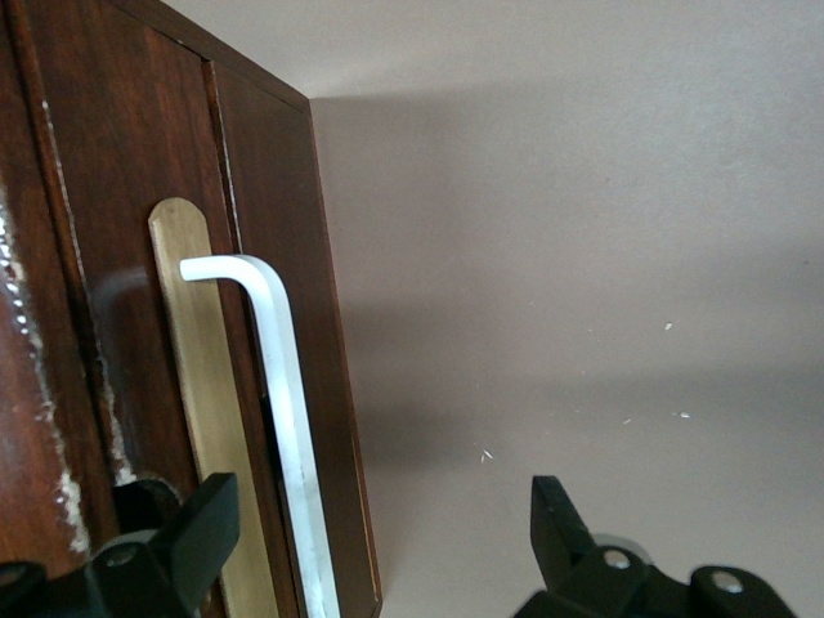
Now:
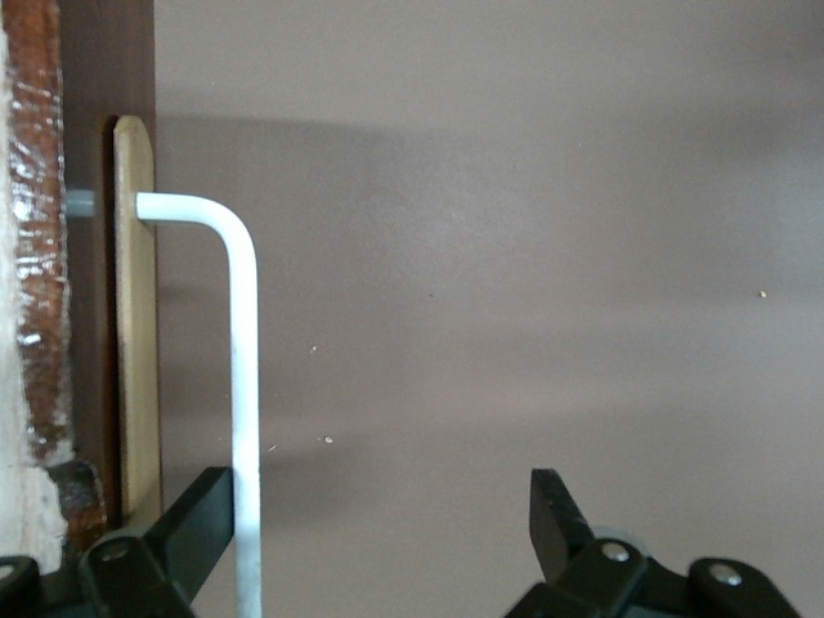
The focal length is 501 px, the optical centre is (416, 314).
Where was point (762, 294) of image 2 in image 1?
out of view
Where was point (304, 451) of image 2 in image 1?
[664, 422]
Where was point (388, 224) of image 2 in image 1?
[759, 185]
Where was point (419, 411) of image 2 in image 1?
[793, 385]
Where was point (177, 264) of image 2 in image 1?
[538, 249]
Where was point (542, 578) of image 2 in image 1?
on the gripper
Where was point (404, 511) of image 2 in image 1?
[773, 487]
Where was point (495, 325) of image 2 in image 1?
out of view
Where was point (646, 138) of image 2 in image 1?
out of view
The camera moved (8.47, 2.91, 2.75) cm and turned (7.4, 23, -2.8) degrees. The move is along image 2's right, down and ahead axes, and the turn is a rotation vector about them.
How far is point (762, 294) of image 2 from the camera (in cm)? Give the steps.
Same point in image 1: out of view, so can't triangulate
Depth ≈ 36.1 cm
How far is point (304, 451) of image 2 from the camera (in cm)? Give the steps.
Same point in image 1: (664, 422)
Lens distortion: small
With the camera's turn undone = (664, 422) rotated by (-7.4, -23, 2.8) degrees = (443, 484)
Shift in x = 443 − 304 = 139 px
Pixels from centre = 443 − 416 = 27 px
Depth = (focal length × move right − pixels from centre × move ahead) / shift = (501 × 8.47 − 27 × 2.75) / 139 = (4243.47 − 74.25) / 139 = 4169.22 / 139 = 30.0 cm
